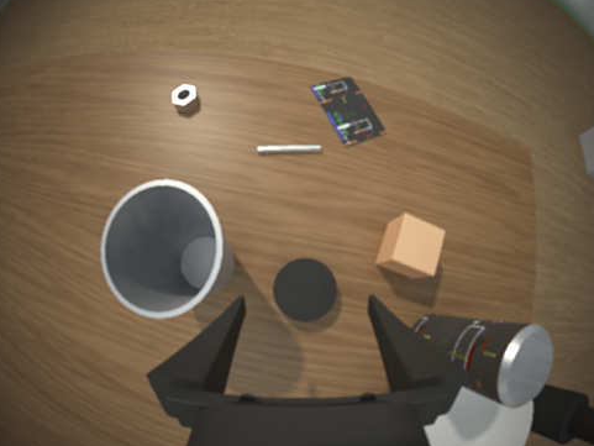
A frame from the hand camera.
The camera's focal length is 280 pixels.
Checking: how far is the nut at <183, 94> from my camera right now? Give it in centimetres. Reply in plain English.
Around 27.2 centimeters.

Which sits closer to the camera, the spot at <106, 132> or the cube at <411, 247>, in this frame? Reply in plain English.
The cube at <411, 247> is nearer the lens.

Can you tell how far the bowl at <477, 445> is from the camera? Give it in centimetres. Reply in plain English.
Approximately 19.7 centimeters.

From the camera, how far is the cap at <305, 289>? Give it in centimetres. Reply in plain English.
Looks like 22.4 centimeters.

